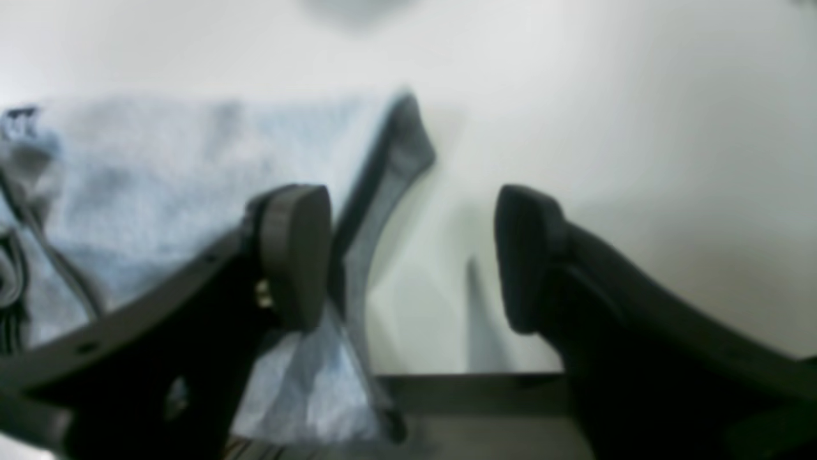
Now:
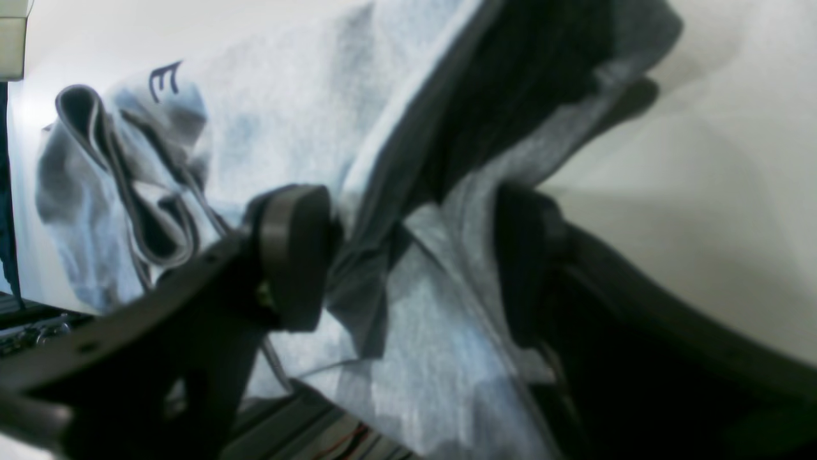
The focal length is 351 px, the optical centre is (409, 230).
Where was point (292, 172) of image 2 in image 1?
[162, 222]
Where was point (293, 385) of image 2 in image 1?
hidden
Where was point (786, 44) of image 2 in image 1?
[482, 172]
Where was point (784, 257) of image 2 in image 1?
[486, 283]
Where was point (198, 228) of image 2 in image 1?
[30, 265]
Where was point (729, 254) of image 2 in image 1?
[463, 282]
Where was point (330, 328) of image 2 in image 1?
hidden
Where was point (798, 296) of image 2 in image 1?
[493, 304]
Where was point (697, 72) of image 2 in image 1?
[445, 180]
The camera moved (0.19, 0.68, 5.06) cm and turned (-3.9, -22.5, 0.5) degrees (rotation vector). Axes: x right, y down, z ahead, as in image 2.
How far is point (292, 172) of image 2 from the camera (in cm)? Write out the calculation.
Same point in image 1: (162, 222)
Lens distortion: small
With the camera's turn undone = (162, 222) rotated by (3.9, 22.5, -0.5) degrees = (330, 202)
Disparity in x = 330 - 292 = 38 px
Pixels from centre = 330 - 409 = -79 px
Depth = (focal length * move right - pixels from centre * move ahead) / disparity = (351 * 0.19 - (-79) * 5.06) / 38 = (66.69 - (-399.74)) / 38 = 466.43 / 38 = 12.3 cm
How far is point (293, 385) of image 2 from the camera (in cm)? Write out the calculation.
Same point in image 1: hidden, so can't triangulate
Depth by eye ~ 17.1 cm
